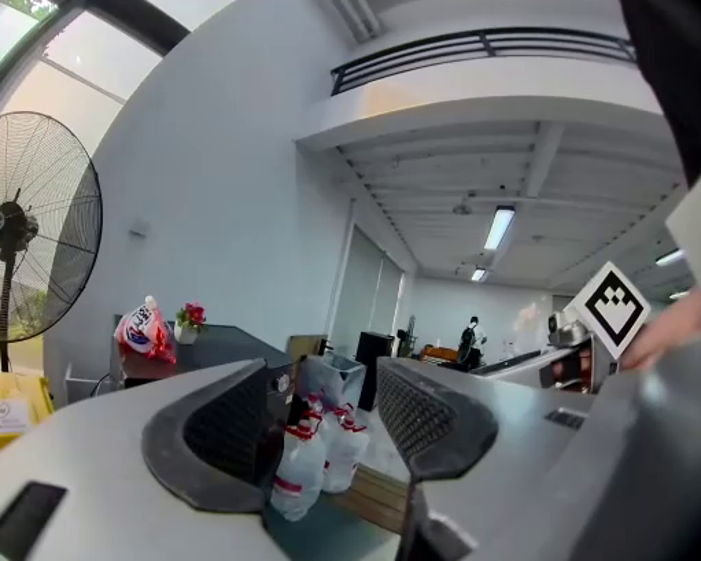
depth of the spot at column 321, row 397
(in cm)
175.5 cm
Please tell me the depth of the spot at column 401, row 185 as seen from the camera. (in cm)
240.4 cm
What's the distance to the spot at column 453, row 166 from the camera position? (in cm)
183.7 cm
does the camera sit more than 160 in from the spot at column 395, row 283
Yes
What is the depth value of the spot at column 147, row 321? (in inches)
14.9 in
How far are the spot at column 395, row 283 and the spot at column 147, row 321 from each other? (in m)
5.119 m
